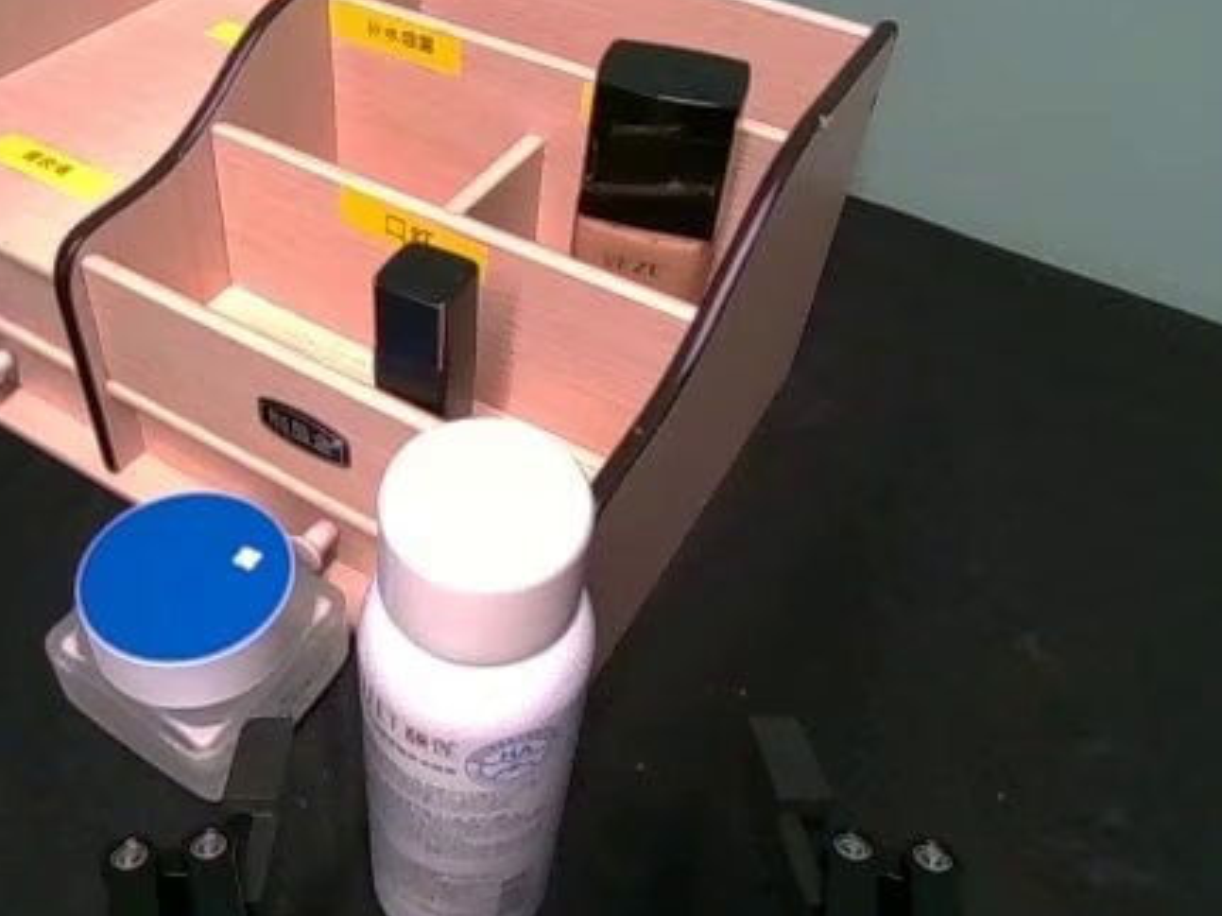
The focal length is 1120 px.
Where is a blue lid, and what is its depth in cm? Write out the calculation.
Position in the image: (188, 571)
Endpoints: (77, 577), (293, 577)
Span in the image = 293 - 77 = 216 px
Real span ~ 5.3 cm
Depth = focal length * real span / span in the image = 1120 * 5.3 / 216 = 27.5 cm
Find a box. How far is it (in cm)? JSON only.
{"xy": [171, 214], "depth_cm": 33.3}
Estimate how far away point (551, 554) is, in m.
0.173
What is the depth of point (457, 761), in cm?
19.5
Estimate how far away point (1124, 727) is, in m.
0.311
